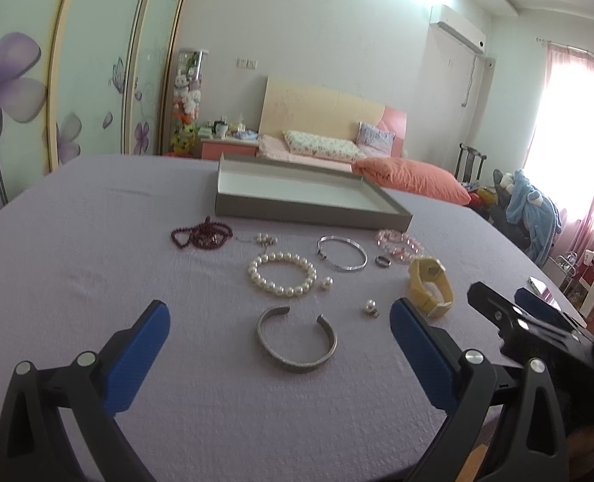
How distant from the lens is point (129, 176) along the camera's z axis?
1.329 ft

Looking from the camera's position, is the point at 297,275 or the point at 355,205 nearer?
the point at 297,275

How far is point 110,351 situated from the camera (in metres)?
0.07

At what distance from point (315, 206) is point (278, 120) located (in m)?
2.08

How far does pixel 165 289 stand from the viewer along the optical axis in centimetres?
22.0

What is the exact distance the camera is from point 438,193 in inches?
57.49

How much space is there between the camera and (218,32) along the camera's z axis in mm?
1676

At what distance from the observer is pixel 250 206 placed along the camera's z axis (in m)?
0.35

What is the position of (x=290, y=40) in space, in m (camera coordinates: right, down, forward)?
(-0.030, -1.771, 1.858)

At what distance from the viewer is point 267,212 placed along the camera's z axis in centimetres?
36.6

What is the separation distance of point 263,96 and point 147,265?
7.500 ft

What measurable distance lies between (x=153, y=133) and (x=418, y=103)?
105.62 inches

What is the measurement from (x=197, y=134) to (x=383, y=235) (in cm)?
199.3

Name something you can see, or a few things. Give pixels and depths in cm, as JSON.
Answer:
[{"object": "purple cloth", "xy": [67, 275], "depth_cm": 18.8}, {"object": "whole silver cuff", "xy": [297, 338], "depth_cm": 21.4}, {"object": "grey tray", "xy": [309, 209], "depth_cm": 37.7}]

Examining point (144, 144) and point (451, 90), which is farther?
point (451, 90)

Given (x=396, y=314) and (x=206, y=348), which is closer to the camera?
(x=396, y=314)

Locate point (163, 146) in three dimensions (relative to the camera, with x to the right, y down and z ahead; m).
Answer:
(-1.204, -0.854, 2.070)

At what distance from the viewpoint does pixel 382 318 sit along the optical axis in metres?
0.26
